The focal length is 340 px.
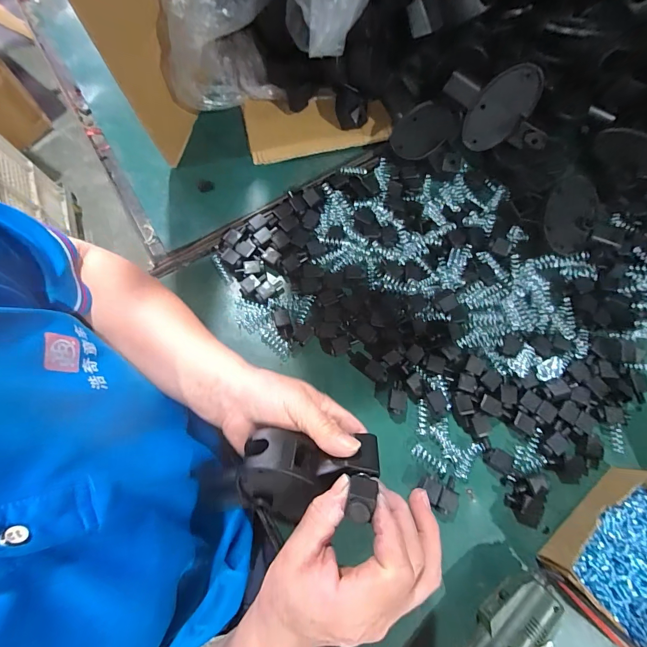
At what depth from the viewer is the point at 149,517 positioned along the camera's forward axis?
245 millimetres

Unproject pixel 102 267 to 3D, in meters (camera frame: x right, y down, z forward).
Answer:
(-0.212, -0.054, 0.327)

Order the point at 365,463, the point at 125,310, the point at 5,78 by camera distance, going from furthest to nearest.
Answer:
the point at 5,78, the point at 125,310, the point at 365,463

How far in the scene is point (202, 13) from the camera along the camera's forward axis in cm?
36.6

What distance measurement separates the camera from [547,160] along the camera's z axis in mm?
448

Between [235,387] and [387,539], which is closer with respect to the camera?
[387,539]

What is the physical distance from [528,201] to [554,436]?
0.282 metres

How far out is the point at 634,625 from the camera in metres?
0.307

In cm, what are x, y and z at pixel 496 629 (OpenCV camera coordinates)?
(15.3, 27.1, 30.1)

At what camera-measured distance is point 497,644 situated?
0.298 metres

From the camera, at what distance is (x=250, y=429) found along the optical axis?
0.269m

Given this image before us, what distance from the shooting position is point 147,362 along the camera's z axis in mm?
301

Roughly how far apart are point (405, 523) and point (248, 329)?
27.8cm

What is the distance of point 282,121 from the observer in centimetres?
50.8

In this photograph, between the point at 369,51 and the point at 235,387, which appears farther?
the point at 369,51

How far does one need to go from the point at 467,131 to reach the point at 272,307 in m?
0.350

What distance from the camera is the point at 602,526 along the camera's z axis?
324 mm

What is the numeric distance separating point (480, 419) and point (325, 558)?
0.237 meters

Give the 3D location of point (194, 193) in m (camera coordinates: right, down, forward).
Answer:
(-0.182, -0.184, 0.480)

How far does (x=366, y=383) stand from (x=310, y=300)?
0.123 meters

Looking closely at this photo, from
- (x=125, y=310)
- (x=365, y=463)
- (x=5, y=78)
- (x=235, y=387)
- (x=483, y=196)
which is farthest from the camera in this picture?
(x=5, y=78)

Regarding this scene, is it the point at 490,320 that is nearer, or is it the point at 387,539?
the point at 387,539

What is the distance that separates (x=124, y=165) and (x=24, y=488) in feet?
1.543
